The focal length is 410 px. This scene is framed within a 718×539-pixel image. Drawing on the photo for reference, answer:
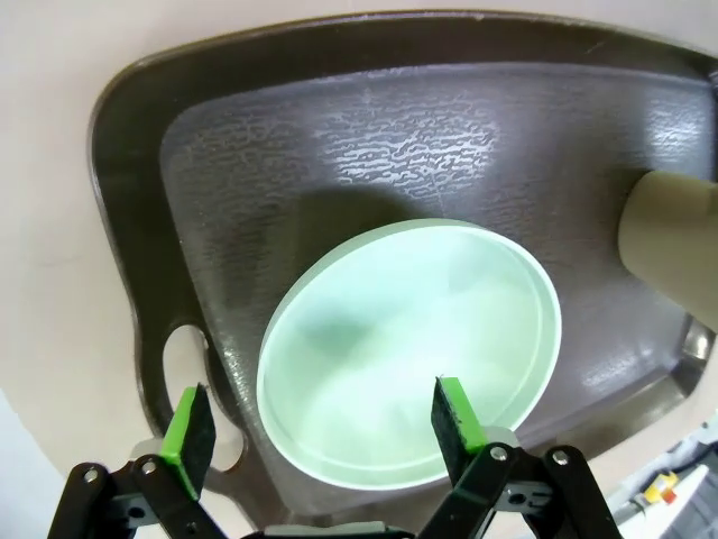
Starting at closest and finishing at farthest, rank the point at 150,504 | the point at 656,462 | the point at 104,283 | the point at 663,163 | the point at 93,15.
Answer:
the point at 150,504 < the point at 93,15 < the point at 104,283 < the point at 663,163 < the point at 656,462

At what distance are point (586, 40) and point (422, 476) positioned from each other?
20.9cm

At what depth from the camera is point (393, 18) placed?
0.392 feet

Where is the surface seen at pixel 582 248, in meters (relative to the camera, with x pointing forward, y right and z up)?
(0.199, 0.128, 0.016)

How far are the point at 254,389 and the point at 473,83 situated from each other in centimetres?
17.1

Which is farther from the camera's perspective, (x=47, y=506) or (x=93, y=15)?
(x=47, y=506)

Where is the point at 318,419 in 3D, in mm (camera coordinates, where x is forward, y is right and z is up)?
(165, -14, -60)

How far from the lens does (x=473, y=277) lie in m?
0.16

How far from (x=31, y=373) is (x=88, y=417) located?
40 mm

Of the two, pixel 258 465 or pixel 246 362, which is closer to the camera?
pixel 246 362

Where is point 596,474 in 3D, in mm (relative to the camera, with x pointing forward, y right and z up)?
(325, 248, -198)

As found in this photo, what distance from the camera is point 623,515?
0.75 meters

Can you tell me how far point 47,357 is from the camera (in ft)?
0.54

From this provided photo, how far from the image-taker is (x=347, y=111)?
15.0cm

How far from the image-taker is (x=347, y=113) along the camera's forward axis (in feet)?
0.49

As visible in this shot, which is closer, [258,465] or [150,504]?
[150,504]

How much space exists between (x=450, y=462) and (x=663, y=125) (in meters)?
0.22

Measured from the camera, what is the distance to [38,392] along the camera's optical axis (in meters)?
0.17

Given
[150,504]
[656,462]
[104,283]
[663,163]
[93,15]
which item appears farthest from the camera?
[656,462]

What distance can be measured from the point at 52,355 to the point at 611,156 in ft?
1.02

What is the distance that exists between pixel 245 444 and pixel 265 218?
4.80 inches

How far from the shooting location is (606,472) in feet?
1.09

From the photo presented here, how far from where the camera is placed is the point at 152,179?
5.53 inches
